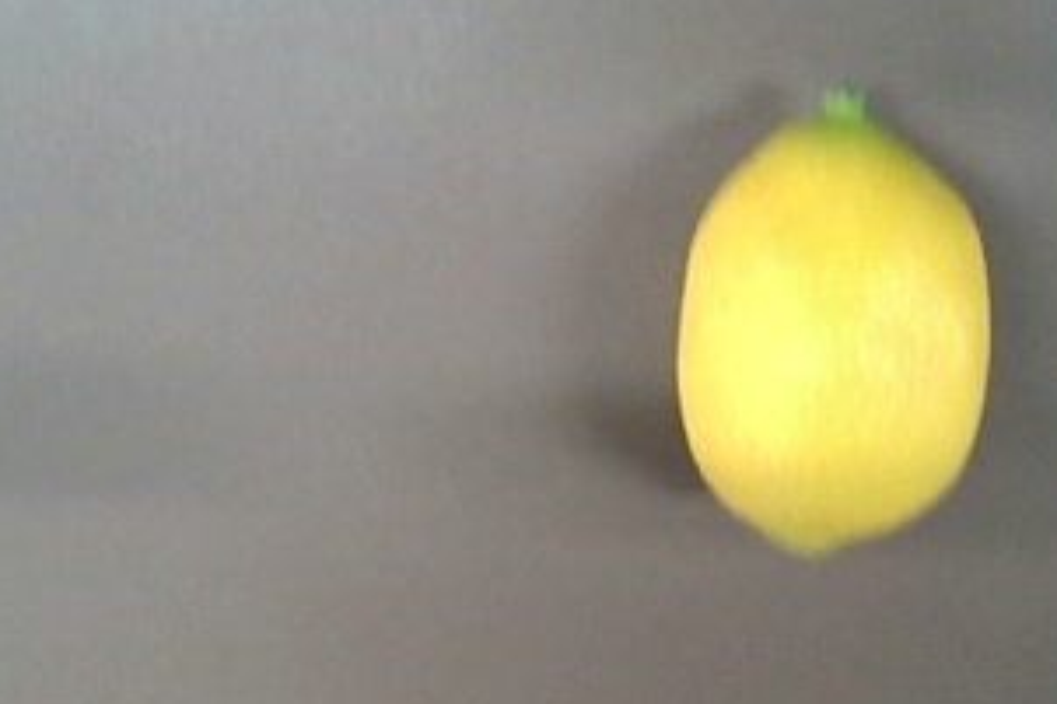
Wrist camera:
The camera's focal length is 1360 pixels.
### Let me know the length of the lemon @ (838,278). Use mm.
Around 94 mm long.

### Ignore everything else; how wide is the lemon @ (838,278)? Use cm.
Somewhere near 6.0 cm.

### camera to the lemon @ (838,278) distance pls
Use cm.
Depth: 25.7 cm.

